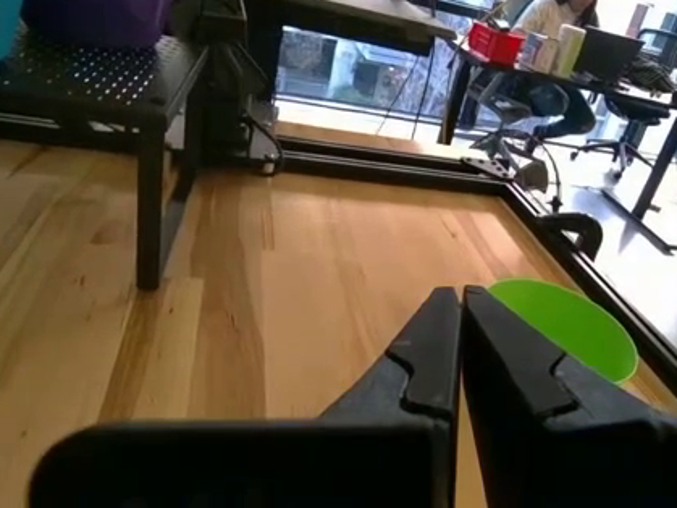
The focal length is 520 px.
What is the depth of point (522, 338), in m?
0.079
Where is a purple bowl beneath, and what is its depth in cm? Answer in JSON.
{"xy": [86, 15], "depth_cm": 38.5}
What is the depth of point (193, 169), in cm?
54.6
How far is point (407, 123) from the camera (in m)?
3.489
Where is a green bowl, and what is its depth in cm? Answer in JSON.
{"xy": [556, 311], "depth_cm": 43.2}
